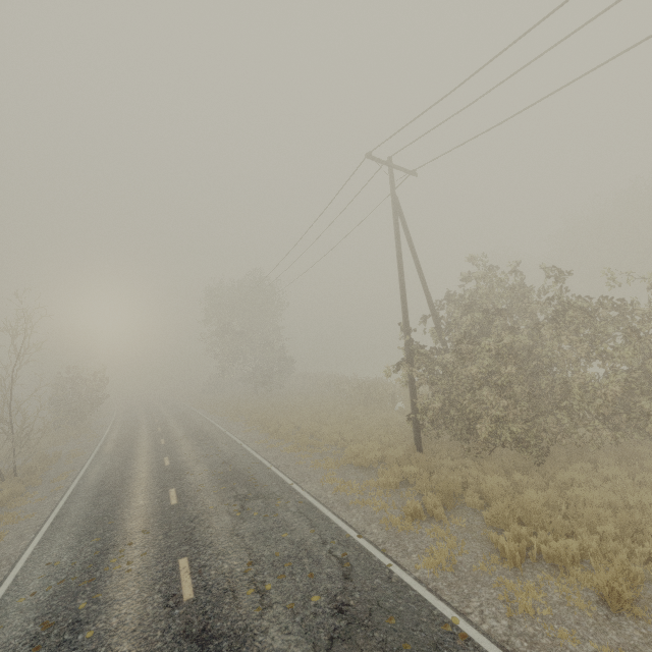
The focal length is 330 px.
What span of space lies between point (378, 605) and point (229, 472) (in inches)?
350

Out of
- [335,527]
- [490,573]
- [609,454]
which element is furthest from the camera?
[609,454]

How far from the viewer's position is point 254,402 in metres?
31.8

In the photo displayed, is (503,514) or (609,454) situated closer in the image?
(503,514)

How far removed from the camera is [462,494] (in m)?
9.51

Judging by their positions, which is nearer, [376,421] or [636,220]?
[376,421]

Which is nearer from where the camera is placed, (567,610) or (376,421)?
(567,610)

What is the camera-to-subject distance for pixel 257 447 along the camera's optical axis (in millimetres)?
16766

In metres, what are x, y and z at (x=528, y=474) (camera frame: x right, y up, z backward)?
(6.51, -4.77, -10.50)

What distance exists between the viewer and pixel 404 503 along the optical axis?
9.23 meters

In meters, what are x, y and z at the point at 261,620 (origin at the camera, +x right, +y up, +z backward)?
(-1.07, -4.90, -5.41)

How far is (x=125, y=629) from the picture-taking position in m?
5.61

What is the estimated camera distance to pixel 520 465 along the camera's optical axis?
10.3 meters

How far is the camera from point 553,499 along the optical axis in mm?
8102

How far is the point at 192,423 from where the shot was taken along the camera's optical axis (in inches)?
990

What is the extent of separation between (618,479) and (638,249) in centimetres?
2992

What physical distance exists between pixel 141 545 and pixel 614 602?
9.78 metres

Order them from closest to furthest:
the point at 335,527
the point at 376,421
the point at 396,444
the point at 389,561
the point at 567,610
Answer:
the point at 567,610
the point at 389,561
the point at 335,527
the point at 396,444
the point at 376,421

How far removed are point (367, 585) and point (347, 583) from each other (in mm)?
365

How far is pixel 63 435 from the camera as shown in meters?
26.5

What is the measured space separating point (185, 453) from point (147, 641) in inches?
466

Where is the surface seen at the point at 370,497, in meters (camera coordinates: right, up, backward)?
(1.34, -5.19, -9.86)
